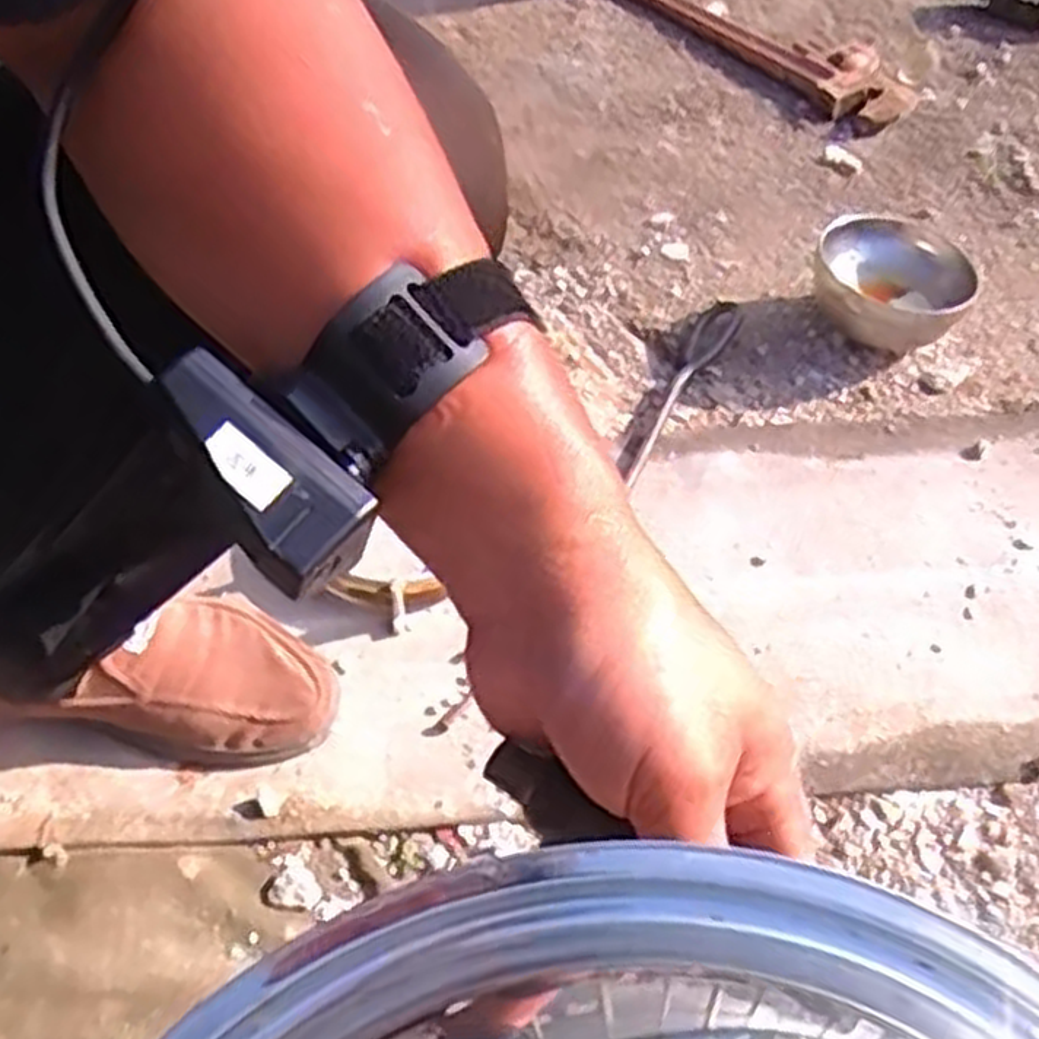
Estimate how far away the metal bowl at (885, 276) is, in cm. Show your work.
Edges: (813, 284), (979, 284)
True size: about 14.0 cm
Apparent size = 979 - 813 = 166 px
Focal length: about 1050 px
Distance from the camera = focal length * true size / apparent size = 1050 * 14.0 / 166 = 88.6 cm
